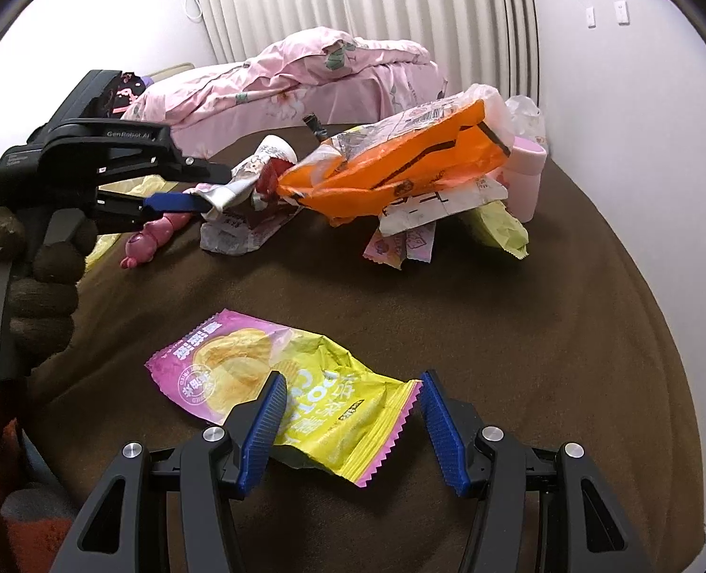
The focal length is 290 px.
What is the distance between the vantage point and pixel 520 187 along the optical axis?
0.20m

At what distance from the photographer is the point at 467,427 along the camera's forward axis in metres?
0.08

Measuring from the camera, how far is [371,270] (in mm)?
182

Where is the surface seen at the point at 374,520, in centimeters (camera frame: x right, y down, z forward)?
(0.8, 8.7, 8.4)

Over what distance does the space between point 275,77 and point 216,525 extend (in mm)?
677

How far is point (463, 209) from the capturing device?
163mm

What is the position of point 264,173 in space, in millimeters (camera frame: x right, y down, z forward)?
(-61, -79, 187)

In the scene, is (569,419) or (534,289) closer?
(569,419)

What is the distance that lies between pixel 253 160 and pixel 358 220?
9.5 centimetres

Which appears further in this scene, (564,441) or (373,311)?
(373,311)

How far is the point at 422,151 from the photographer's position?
0.474 feet

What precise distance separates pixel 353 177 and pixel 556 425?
167 millimetres

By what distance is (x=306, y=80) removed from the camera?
47.2 centimetres

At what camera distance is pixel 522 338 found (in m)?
0.14

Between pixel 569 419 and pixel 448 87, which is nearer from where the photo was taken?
pixel 569 419

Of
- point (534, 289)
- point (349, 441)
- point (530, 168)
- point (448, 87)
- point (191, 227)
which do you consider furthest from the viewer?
point (448, 87)

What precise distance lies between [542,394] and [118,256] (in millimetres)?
358

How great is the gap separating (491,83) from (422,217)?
7.346ft

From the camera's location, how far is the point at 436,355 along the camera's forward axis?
0.14 m

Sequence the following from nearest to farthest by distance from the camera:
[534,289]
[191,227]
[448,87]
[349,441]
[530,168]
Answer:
[349,441]
[534,289]
[530,168]
[191,227]
[448,87]

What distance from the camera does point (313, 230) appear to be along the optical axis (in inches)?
8.62

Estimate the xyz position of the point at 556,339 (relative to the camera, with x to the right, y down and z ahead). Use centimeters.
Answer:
(11.4, 2.8, 13.3)

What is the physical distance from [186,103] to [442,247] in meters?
0.75
